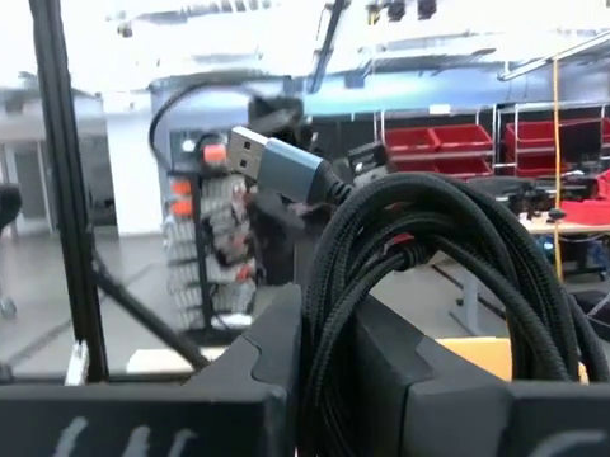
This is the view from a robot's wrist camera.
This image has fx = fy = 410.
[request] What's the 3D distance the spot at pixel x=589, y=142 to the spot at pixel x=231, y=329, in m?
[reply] roughly 3.46 m
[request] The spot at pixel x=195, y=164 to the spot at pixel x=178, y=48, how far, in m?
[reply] roughly 2.70 m
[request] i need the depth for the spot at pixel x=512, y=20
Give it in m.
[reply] roughly 4.66 m
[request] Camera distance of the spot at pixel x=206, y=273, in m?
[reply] roughly 2.70 m
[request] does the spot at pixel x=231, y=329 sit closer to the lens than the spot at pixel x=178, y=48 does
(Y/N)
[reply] Y
